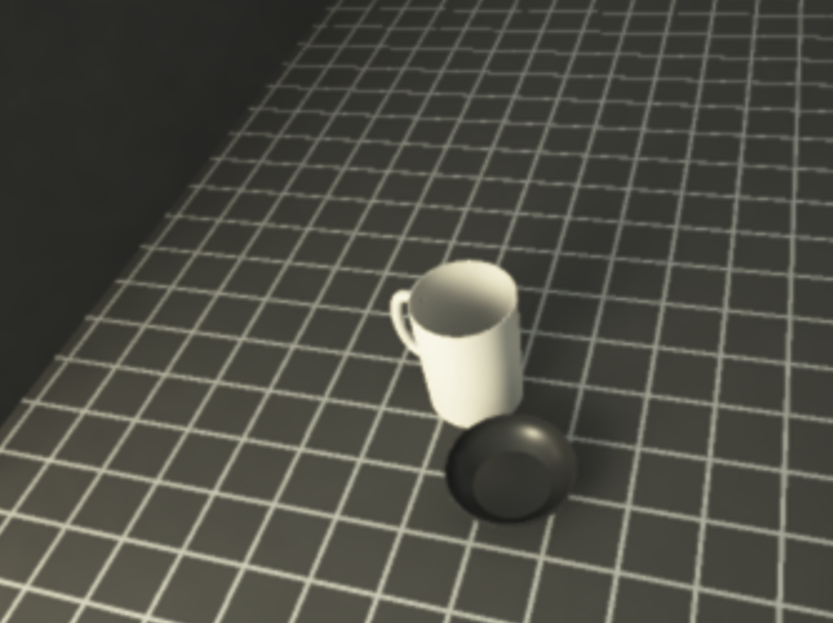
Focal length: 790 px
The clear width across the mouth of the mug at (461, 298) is 8.8 cm.
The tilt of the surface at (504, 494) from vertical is 90°.
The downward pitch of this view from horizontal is 44°.
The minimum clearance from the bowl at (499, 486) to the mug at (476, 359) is 1.2 cm.
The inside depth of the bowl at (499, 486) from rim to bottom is 2.6 cm.
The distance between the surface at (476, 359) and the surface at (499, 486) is 11.2 cm.
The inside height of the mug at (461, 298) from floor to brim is 11.7 cm.
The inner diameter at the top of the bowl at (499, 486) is 10.7 cm.
